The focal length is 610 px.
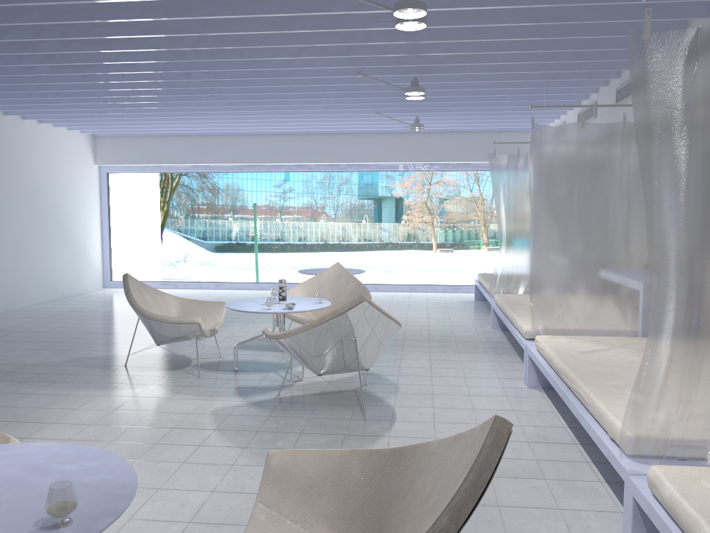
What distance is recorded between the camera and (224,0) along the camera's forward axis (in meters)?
3.81

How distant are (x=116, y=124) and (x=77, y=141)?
1131mm

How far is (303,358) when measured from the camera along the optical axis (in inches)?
151

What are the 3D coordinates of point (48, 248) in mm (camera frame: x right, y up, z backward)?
(-4316, 259, -8670)

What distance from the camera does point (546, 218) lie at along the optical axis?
4307mm

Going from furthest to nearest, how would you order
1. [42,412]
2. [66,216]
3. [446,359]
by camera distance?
[66,216] → [446,359] → [42,412]

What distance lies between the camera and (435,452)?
1.73 meters

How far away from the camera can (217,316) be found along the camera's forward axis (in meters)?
5.23

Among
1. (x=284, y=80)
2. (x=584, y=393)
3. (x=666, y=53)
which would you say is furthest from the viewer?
(x=284, y=80)

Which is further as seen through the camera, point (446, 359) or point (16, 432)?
point (446, 359)

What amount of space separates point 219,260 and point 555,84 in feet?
24.3

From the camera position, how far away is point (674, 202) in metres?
2.10

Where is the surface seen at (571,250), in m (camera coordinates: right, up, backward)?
(1.52, 0.11, -4.32)

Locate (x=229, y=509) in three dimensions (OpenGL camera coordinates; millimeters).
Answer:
(-528, -1017, -2581)

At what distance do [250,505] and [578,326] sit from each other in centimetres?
275

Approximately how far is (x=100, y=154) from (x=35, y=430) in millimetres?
7251

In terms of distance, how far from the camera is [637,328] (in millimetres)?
4280

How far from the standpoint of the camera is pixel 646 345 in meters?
2.25

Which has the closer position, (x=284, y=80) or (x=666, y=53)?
(x=666, y=53)

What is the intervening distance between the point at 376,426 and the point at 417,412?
14.3 inches

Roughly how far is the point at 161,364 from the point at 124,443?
1794 millimetres

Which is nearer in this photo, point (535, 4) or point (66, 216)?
point (535, 4)

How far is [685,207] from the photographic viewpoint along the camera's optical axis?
208 centimetres
